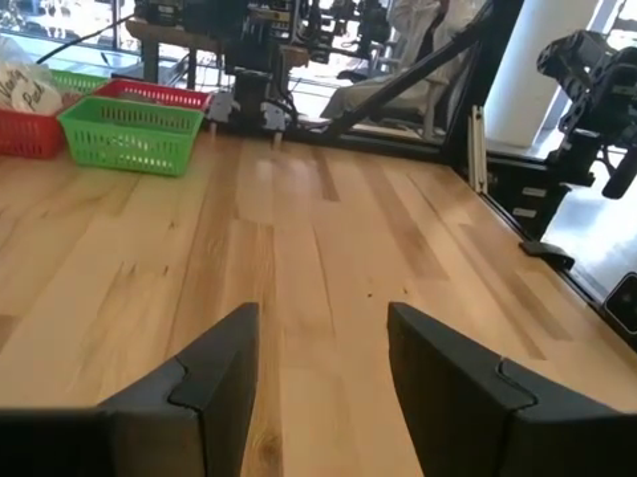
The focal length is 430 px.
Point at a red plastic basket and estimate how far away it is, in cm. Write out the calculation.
Location: (121, 88)
Opposite edges: (101, 86), (208, 101)
Apparent size = sqrt((208 - 101)**2 + (101 - 86)**2) = 108 px
True size ~ 15.7 cm
Distance = focal length * true size / apparent size = 430 * 15.7 / 108 = 62.5 cm
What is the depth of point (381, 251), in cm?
45.6
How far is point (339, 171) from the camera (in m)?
0.644
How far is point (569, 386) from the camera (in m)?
0.324
